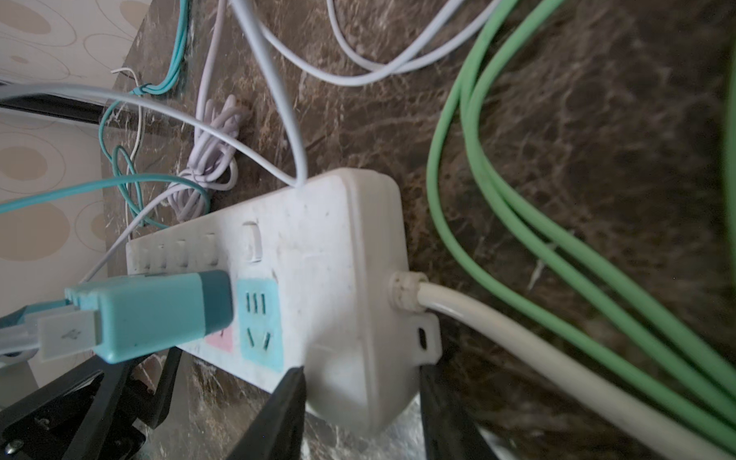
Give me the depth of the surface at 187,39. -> 23.0 centimetres
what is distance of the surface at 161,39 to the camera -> 27.0 centimetres
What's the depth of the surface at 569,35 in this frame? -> 7.1 centimetres
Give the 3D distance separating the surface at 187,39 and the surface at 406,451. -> 31.3 centimetres
